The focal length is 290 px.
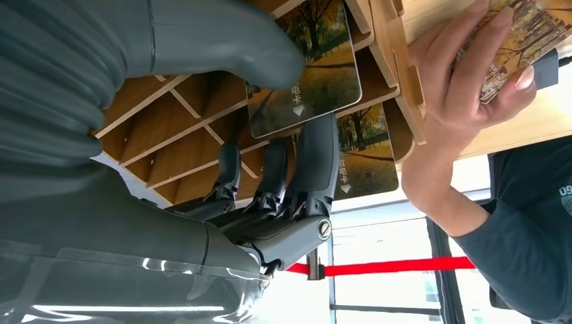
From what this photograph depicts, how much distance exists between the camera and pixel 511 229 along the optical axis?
45.0 centimetres

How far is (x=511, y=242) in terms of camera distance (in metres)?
0.447

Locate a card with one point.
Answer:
[306,75]

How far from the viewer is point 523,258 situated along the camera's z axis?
446 mm

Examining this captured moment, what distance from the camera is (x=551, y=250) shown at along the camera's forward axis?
45.6 centimetres

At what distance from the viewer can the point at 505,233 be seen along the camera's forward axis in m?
0.448

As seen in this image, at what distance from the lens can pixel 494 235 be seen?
0.448 m
